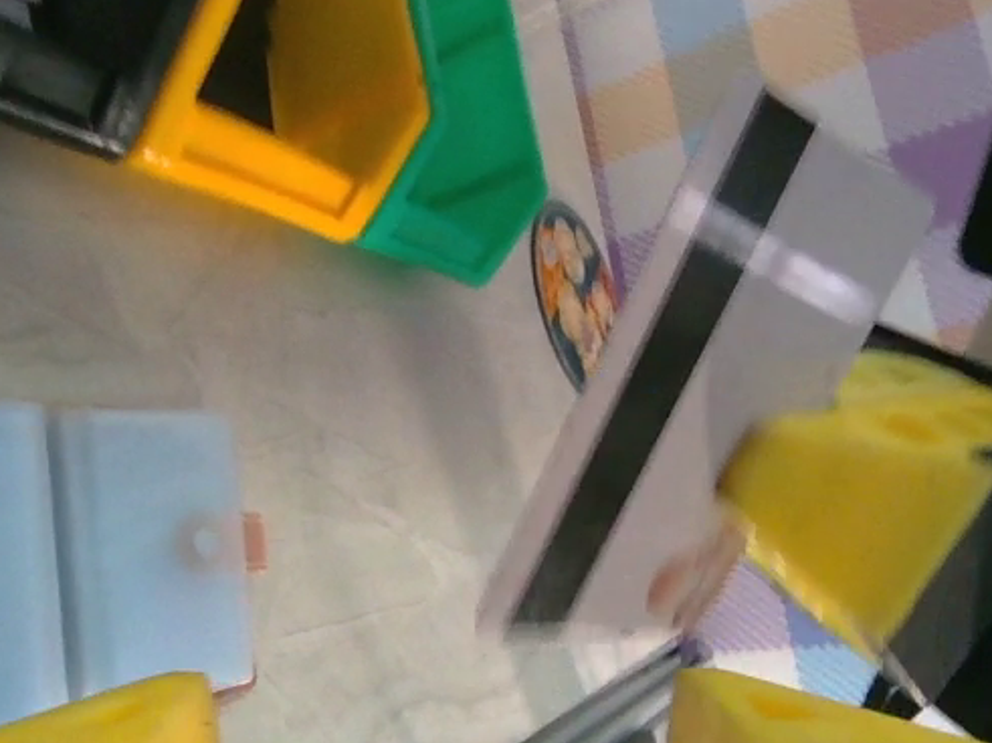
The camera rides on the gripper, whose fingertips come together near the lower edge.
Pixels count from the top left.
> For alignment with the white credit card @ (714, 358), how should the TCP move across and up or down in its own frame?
Aligning the claw with the white credit card @ (714, 358) in the gripper frame takes 40 millimetres right and 28 millimetres up.
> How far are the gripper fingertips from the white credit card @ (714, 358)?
The white credit card @ (714, 358) is 64 millimetres away.
